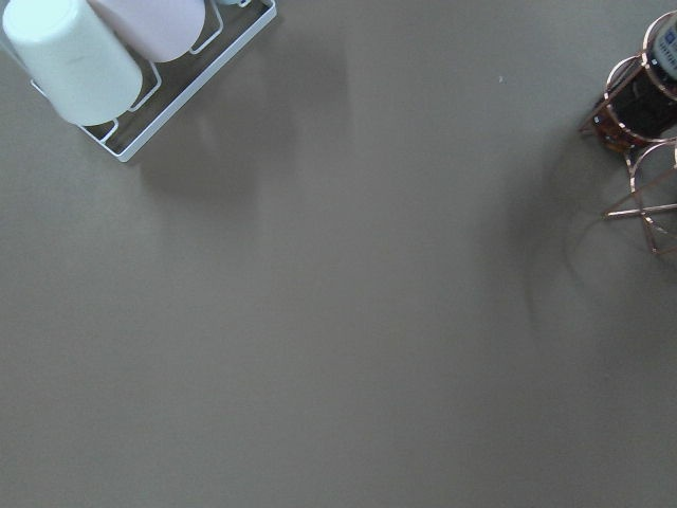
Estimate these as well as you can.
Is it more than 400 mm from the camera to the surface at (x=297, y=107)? yes
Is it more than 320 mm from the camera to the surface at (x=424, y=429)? yes
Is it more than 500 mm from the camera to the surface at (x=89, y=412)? no
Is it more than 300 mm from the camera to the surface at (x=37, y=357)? yes
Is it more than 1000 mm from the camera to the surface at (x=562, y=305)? no
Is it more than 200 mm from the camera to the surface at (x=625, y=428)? yes
